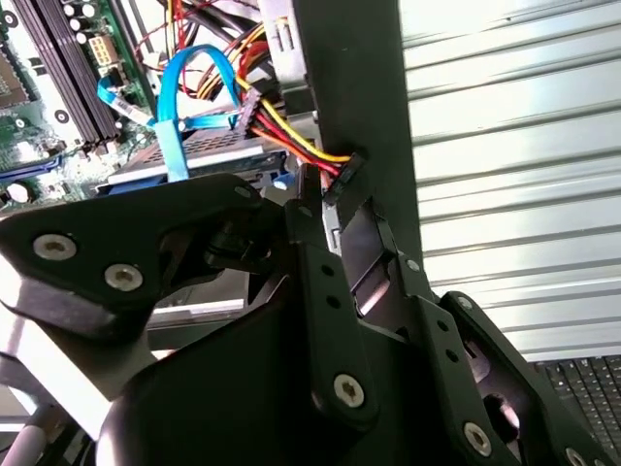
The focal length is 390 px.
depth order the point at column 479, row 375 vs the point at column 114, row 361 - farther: point at column 479, row 375
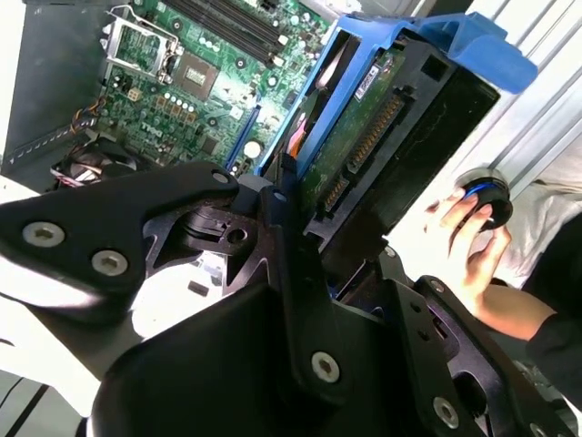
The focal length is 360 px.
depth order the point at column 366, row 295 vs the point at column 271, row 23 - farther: point at column 271, row 23
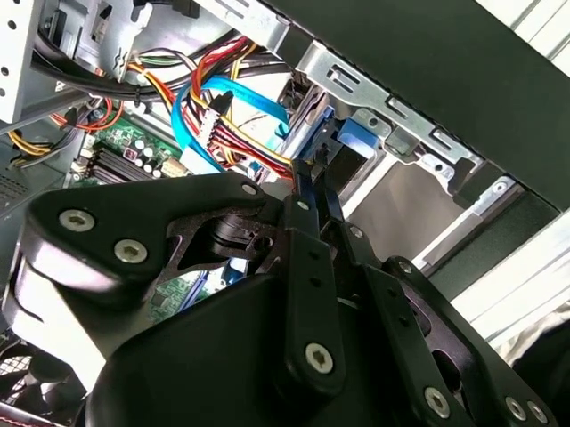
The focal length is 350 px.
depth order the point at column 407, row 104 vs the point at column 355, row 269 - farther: point at column 407, row 104
